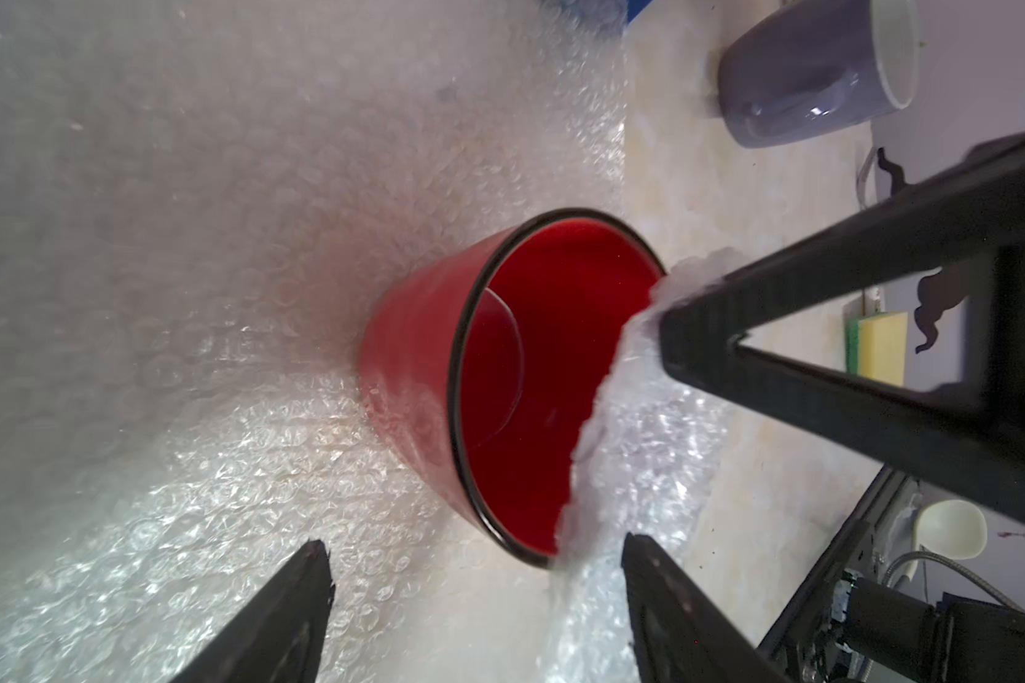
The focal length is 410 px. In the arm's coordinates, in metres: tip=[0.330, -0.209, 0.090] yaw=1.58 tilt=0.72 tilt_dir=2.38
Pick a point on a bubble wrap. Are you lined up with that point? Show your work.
Bubble wrap: pixel (654, 431)
Where the gripper would land if lowered straight down: (365, 480)
Error right in the image ≈ 0.043 m
Error up in the image ≈ 0.029 m
Image right, in the arm's axes = (cos(yaw), sin(yaw)) = (cos(1.58), sin(1.58)) = (-0.009, 1.000)
Image up, in the arm's axes = (-sin(yaw), cos(yaw)) = (-1.000, -0.009)
Move = error right × image right + error up × image up = 0.043 × (-0.009, 1.000) + 0.029 × (-1.000, -0.009) = (-0.029, 0.043) m
Goal = tip + move = (0.330, -0.209) + (-0.029, 0.043) = (0.301, -0.166) m
Distance to move = √((-0.029)² + 0.043²) = 0.052 m
Lined up (within 0.02 m)? 0.052 ≥ 0.02, so no
